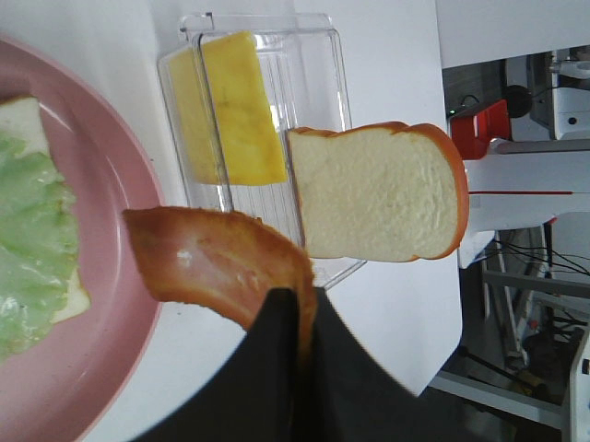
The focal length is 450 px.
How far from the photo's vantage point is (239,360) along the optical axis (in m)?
0.083

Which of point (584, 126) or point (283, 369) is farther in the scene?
point (584, 126)

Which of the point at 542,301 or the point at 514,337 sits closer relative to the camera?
the point at 514,337

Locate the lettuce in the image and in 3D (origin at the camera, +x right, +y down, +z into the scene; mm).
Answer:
(32, 239), at (-117, 18, 206)

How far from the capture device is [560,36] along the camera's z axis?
49.9 cm

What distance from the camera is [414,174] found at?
309 mm

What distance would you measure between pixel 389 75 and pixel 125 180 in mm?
331

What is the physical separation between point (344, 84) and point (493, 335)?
3.146 metres

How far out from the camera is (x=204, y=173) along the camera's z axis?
0.279 m

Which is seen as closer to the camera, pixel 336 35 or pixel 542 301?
pixel 336 35

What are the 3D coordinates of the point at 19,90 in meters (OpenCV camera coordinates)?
(-0.128, -0.052, 0.216)

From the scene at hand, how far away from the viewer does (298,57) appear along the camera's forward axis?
0.380m

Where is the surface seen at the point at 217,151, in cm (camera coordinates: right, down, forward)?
(-4.3, -2.8, 25.9)

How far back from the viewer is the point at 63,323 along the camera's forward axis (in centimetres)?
23.9

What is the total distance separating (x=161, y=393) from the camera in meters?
0.293

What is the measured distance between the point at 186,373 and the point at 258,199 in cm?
13.2

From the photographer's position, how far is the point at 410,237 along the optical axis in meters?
0.322

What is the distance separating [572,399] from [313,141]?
1.526 meters
